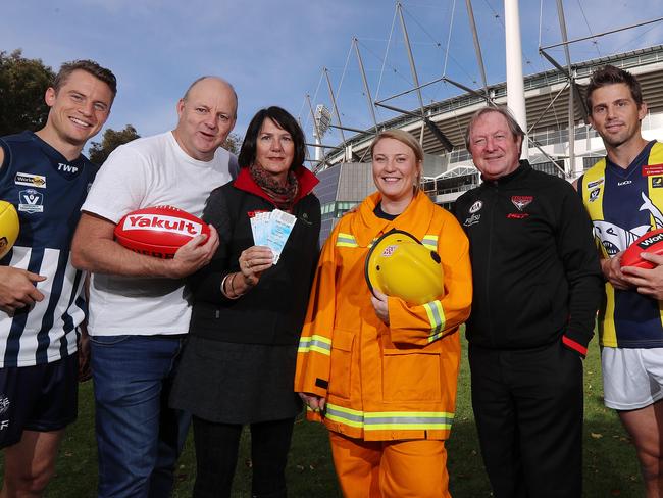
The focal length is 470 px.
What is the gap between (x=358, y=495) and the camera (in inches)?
109

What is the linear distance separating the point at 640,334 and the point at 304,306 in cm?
214

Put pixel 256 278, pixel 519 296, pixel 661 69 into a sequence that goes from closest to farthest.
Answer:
pixel 256 278, pixel 519 296, pixel 661 69

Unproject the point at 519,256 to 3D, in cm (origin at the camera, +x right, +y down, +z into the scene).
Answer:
(116, 5, 290)

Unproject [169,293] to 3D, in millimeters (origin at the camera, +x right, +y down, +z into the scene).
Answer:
(-959, 263, 2803)

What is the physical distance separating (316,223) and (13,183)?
1792 millimetres

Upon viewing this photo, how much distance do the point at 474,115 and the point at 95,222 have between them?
8.48 feet

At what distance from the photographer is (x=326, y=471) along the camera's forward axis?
4.83 metres

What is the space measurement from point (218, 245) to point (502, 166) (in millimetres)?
1860

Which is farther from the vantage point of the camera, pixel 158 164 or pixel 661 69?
pixel 661 69

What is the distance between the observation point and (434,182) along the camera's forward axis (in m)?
61.7

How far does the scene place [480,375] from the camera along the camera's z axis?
3.02 metres

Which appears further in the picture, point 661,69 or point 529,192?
point 661,69

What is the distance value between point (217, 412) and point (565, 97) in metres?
55.5

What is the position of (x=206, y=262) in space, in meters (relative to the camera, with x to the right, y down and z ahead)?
(-0.66, 0.07, 2.50)

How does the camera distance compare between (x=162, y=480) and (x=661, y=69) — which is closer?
(x=162, y=480)

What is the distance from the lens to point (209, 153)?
302 cm

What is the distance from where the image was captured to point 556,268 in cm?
292

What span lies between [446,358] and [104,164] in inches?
89.7

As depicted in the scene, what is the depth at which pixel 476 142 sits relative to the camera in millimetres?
3158

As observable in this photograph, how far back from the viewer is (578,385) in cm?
281

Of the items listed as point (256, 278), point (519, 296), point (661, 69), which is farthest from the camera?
point (661, 69)

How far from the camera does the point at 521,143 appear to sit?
3166 millimetres
